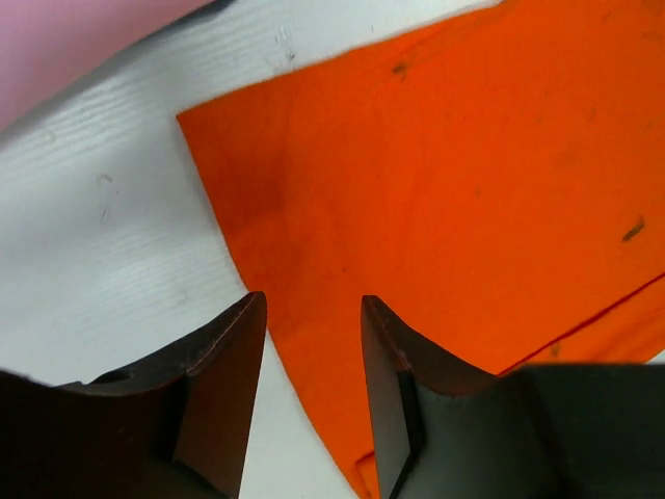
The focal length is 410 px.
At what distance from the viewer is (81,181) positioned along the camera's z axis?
0.17m

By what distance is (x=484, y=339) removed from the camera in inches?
11.41

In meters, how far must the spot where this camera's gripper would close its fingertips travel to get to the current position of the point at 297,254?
0.07

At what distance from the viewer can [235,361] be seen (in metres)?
0.11

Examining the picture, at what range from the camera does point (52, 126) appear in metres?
0.16

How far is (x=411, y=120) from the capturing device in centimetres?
20.9

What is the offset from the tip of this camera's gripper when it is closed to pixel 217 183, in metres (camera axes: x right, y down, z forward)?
(-0.046, -0.051, 0.039)

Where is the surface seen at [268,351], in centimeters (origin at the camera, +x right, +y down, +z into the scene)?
(-3.4, 5.5, 23.4)

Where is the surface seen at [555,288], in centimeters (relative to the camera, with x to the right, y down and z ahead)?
(16.7, 2.4, 29.7)

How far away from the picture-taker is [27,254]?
0.17 m

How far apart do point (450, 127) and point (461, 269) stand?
0.09m

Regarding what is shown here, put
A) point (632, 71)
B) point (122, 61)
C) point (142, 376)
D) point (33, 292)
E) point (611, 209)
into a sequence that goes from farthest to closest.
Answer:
point (611, 209) → point (632, 71) → point (33, 292) → point (122, 61) → point (142, 376)

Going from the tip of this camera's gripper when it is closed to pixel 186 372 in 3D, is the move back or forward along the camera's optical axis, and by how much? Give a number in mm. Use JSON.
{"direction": "back", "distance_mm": 73}

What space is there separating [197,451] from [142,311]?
140mm

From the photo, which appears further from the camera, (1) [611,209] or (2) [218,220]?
(1) [611,209]

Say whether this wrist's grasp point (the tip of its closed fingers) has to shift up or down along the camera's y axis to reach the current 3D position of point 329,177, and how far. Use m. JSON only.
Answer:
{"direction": "up", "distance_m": 0.056}

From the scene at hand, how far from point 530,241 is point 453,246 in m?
0.06

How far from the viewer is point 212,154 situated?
0.598ft

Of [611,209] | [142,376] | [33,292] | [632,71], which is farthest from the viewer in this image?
[611,209]

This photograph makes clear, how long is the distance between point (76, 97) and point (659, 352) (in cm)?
48.3

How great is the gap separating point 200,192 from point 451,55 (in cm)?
14.1

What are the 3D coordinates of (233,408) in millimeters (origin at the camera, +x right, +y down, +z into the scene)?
(-25, 40, 105)

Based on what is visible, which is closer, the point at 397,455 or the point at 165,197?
the point at 397,455

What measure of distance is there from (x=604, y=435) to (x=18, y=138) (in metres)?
0.20

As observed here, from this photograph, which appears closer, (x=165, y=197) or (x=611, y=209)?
(x=165, y=197)

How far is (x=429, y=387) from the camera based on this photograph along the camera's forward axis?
0.211 ft

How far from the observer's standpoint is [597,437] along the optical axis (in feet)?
0.10
